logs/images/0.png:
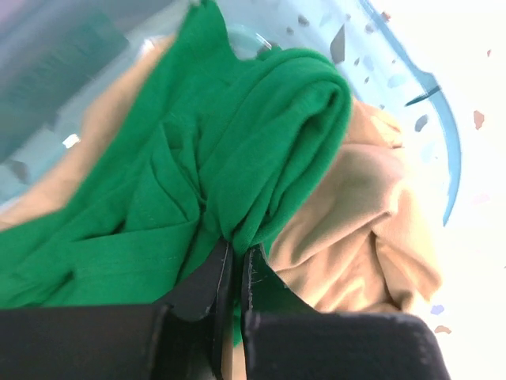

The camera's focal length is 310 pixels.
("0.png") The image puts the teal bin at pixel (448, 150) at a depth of 282 millimeters.
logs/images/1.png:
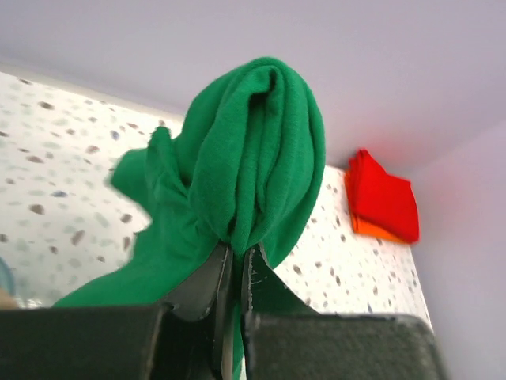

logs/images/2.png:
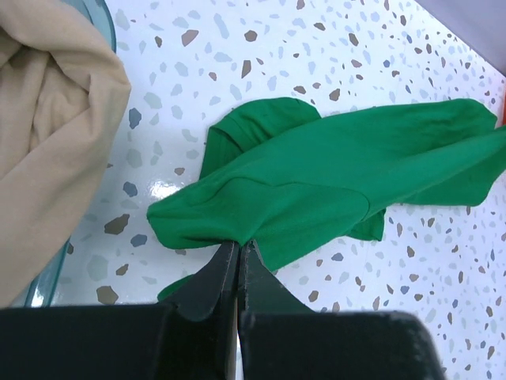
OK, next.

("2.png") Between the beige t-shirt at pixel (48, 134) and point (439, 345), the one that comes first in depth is the beige t-shirt at pixel (48, 134).
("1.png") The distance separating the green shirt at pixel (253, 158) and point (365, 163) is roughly 770 millimeters.
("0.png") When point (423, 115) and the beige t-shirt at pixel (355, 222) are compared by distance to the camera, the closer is the beige t-shirt at pixel (355, 222).
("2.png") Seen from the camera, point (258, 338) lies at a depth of 32 millimeters.
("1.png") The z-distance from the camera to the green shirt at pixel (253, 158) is 124 millimeters.
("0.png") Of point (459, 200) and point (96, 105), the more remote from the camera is point (459, 200).
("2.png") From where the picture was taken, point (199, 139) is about 340 millimeters away.
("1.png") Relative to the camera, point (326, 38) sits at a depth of 552 millimeters.
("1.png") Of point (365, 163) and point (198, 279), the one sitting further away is point (365, 163).
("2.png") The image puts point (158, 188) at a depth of 317 millimeters.
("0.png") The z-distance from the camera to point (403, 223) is 158 millimeters.
